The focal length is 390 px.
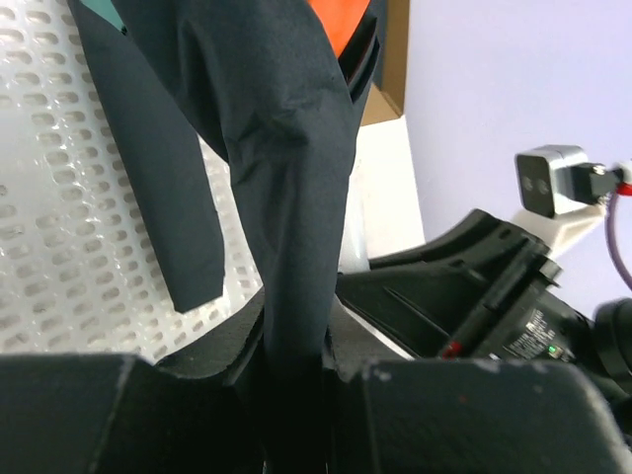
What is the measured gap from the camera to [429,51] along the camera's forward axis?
26.74 inches

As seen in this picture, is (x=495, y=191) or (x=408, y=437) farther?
(x=495, y=191)

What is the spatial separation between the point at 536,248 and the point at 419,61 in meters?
0.58

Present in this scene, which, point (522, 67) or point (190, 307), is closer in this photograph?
point (190, 307)

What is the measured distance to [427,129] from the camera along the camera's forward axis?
730 mm

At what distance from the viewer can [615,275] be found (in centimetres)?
66.8

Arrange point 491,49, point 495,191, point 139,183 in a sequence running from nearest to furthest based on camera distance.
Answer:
point 139,183 → point 491,49 → point 495,191

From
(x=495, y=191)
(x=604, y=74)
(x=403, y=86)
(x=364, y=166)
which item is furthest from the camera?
(x=495, y=191)

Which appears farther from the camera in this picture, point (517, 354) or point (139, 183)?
point (517, 354)

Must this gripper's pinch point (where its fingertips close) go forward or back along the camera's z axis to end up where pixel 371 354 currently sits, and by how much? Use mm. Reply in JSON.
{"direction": "back", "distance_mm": 71}

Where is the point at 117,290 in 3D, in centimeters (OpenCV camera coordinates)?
(-11.5, 2.9, 22.6)

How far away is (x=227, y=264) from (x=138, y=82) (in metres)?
0.14

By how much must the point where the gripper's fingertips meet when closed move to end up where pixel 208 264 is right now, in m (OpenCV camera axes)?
(-0.062, -0.003, 0.097)

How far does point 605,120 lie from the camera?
23.43 inches

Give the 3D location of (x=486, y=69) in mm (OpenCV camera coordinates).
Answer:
(290, -289, 647)

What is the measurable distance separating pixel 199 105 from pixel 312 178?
0.03 m

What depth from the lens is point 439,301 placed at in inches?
9.37

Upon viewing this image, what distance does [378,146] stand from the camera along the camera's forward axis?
566 mm

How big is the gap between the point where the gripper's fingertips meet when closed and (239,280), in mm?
173

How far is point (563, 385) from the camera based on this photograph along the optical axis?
33mm

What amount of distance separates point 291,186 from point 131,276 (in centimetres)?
18.9

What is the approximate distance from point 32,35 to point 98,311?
0.478 ft

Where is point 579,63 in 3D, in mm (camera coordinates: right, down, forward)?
(405, -271, 585)

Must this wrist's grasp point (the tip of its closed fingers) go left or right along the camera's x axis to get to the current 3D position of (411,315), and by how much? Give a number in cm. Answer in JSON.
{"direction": "right", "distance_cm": 6.6}

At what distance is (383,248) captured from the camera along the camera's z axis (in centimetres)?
56.9

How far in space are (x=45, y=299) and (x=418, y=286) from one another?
20.4 cm

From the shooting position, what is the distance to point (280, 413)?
8.9 cm
